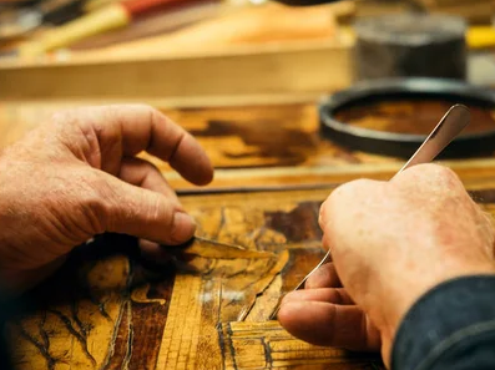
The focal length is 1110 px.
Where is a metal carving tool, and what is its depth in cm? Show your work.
Position in the image: (420, 157)
Endpoints: (271, 317), (465, 107)
Span in pixels = √((465 - 271)² + (317 - 107)²) = 286 px
Physical span ≈ 15.7 cm
Depth = focal length × physical span / span in pixels = 1110 × 15.7 / 286 = 60.9 cm
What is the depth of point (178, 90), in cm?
96.3
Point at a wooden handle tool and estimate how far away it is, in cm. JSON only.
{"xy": [126, 11], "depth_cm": 109.4}
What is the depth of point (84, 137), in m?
0.663
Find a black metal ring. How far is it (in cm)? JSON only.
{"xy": [423, 92], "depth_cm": 88.5}
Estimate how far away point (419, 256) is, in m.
0.534
